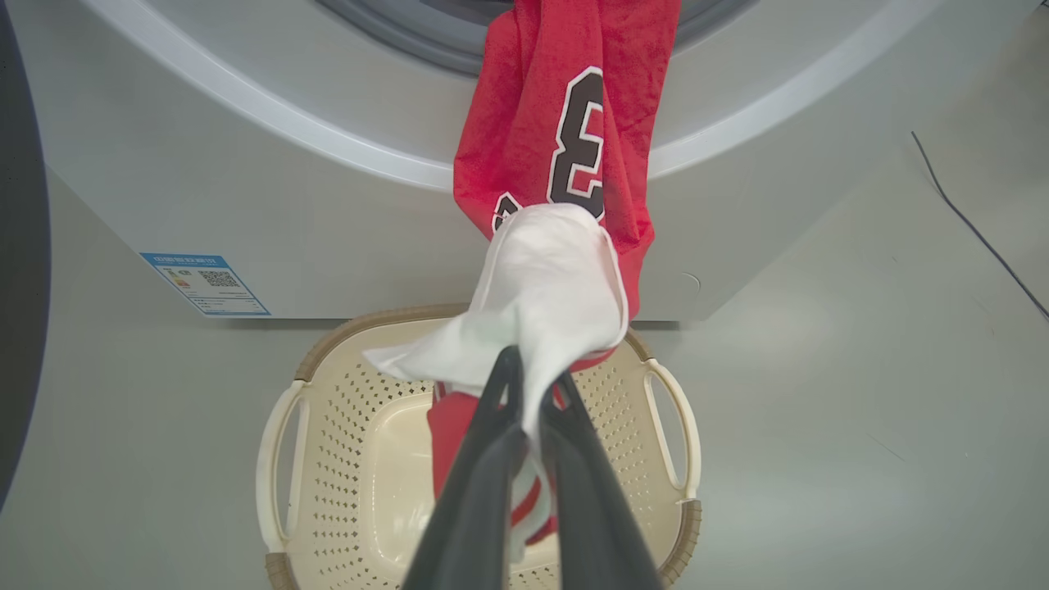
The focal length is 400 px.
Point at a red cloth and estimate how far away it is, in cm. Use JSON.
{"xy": [555, 142], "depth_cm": 19.0}
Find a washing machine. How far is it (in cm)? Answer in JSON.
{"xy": [252, 120], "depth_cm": 19.0}
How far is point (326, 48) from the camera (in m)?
0.180
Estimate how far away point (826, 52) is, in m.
0.202
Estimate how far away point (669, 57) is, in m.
0.189
